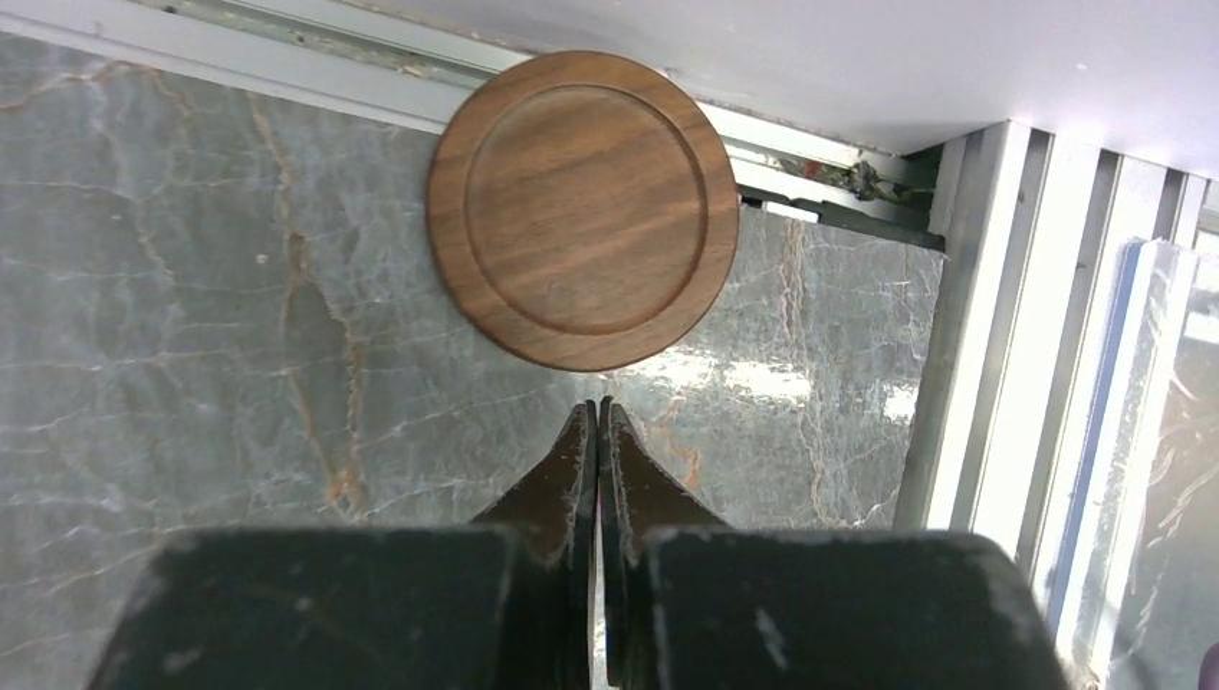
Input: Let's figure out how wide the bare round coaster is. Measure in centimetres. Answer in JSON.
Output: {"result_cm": 8.7}
